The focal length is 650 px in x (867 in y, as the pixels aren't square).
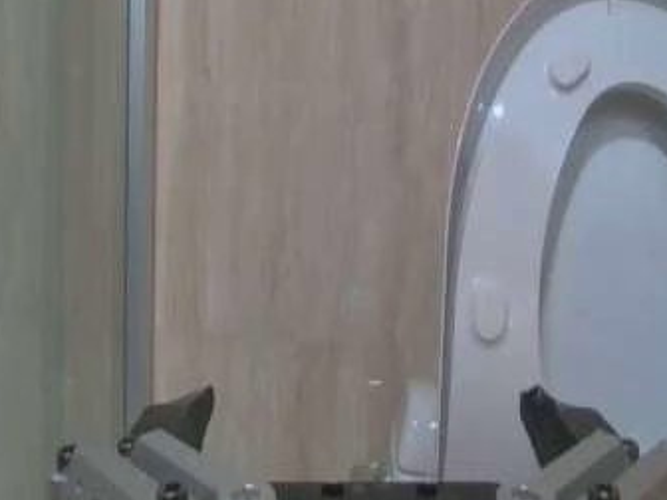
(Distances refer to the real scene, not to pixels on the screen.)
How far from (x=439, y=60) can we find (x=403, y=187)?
0.152 m

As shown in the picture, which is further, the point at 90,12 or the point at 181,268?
the point at 181,268

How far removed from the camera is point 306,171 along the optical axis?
0.982m

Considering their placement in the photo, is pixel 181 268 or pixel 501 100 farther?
pixel 181 268

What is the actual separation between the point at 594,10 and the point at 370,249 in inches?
16.72

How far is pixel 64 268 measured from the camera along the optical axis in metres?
0.811

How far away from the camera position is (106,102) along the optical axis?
90.4 centimetres

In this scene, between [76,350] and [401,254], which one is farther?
[401,254]

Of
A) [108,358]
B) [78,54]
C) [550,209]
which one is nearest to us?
[550,209]

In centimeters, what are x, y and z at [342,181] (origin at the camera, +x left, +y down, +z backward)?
(-1.3, -8.2, -97.9)

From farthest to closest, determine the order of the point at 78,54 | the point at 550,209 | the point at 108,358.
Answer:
the point at 108,358
the point at 78,54
the point at 550,209

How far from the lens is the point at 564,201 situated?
26.19 inches

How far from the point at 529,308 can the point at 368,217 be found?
39.9cm

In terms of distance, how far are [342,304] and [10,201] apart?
1.596ft

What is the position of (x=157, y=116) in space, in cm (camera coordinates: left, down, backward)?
(27.3, -15.9, -99.6)

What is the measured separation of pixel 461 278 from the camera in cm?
62.1

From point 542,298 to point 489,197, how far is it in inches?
4.26

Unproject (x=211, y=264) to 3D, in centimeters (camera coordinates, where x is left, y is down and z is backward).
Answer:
(19.0, 1.4, -100.6)

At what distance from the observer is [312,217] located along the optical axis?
3.239 ft

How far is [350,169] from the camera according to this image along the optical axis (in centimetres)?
97.7

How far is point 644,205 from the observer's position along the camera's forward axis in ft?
2.222

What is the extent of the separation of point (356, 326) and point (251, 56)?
1.141 ft

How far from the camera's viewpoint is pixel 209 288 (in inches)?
39.73
